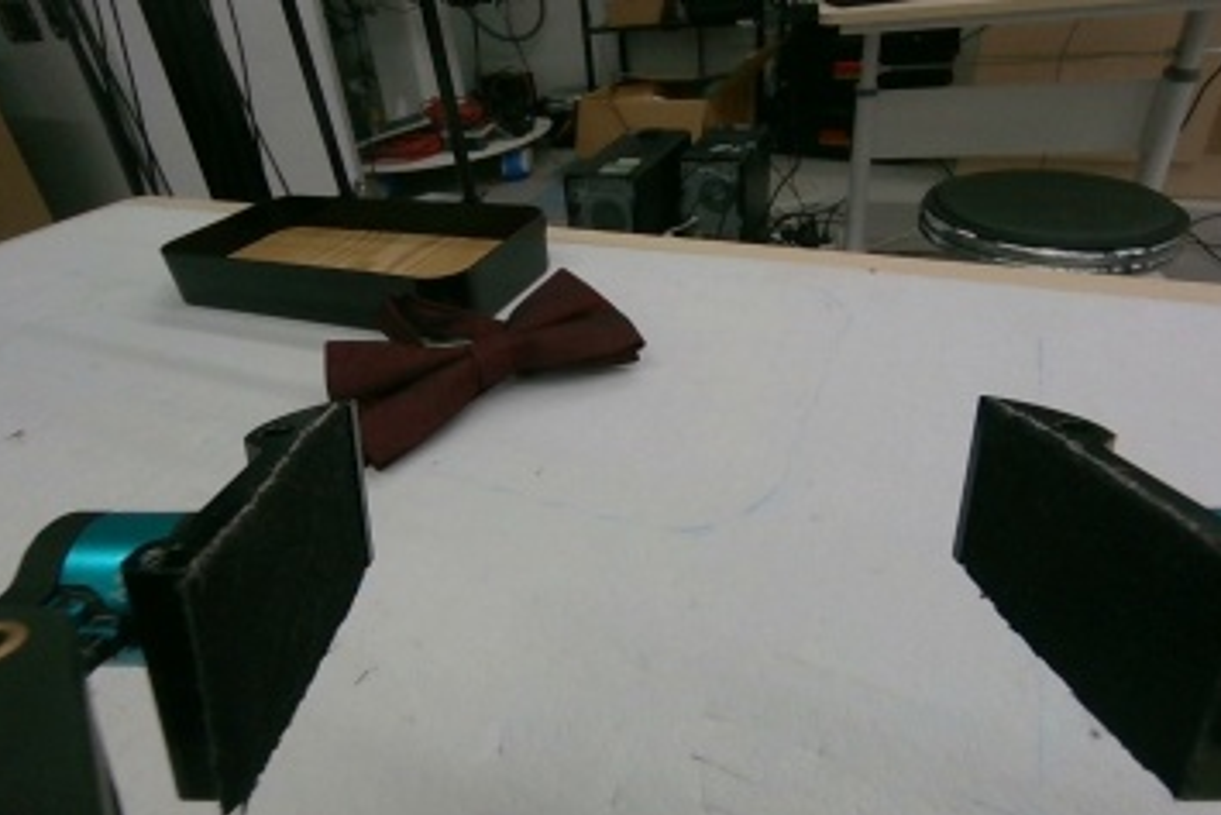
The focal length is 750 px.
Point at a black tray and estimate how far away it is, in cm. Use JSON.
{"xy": [297, 290], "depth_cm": 36.4}
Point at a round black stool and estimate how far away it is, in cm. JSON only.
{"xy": [1078, 221], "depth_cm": 94.1}
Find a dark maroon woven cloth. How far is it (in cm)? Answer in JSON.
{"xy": [414, 376], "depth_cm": 27.7}
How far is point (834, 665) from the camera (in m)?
0.17
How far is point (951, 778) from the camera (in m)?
0.15
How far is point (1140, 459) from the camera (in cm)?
22.4
